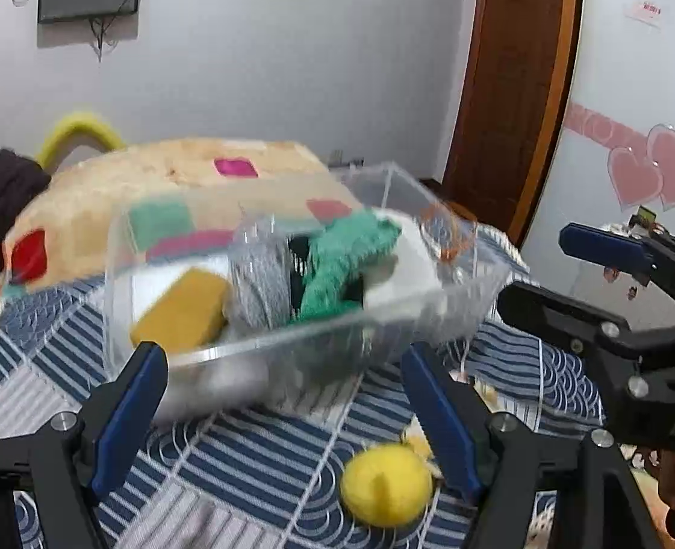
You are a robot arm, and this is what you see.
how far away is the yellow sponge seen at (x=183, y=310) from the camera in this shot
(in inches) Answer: 7.6 inches
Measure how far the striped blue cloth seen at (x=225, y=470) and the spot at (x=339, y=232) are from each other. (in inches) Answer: 6.6 inches
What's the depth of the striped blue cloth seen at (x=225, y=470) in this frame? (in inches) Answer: 7.4 inches
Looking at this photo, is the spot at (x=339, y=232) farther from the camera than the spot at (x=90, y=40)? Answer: No
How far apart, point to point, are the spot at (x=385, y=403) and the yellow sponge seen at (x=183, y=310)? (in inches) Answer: 5.7 inches
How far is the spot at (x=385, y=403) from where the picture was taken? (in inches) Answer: 9.5 inches
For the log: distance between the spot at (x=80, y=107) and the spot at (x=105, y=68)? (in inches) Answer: 7.4 inches
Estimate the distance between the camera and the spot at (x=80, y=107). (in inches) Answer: 42.7 inches
